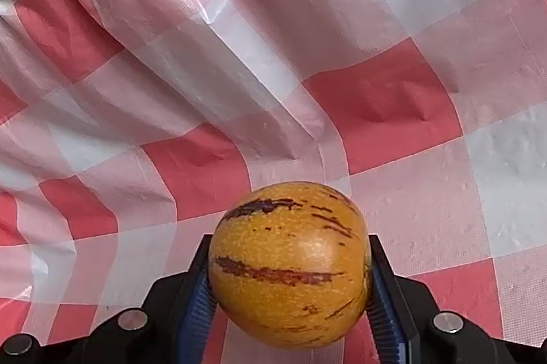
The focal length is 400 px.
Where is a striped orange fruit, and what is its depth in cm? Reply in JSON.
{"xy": [288, 263], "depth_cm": 8.7}
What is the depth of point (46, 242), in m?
0.280
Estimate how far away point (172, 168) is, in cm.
22.3
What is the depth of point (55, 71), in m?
0.177
